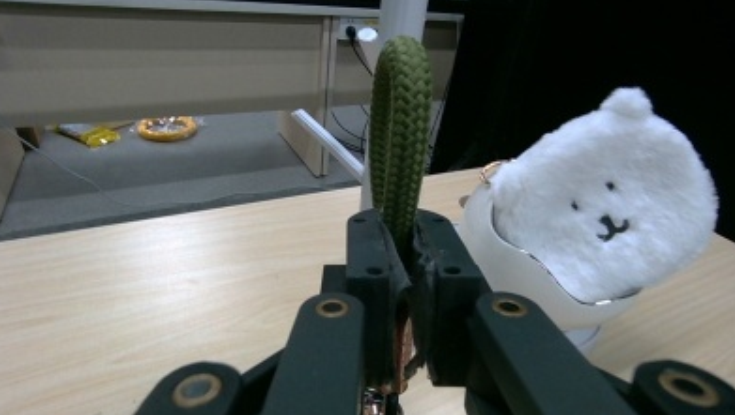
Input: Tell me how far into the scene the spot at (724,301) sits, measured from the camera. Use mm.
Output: 389
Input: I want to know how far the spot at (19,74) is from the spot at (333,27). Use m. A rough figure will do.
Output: 0.98
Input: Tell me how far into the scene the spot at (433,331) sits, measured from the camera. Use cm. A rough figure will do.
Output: 8
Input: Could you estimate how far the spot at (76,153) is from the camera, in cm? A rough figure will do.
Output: 176
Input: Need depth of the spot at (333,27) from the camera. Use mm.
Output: 1514
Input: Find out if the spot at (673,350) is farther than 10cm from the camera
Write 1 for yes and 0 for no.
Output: 1
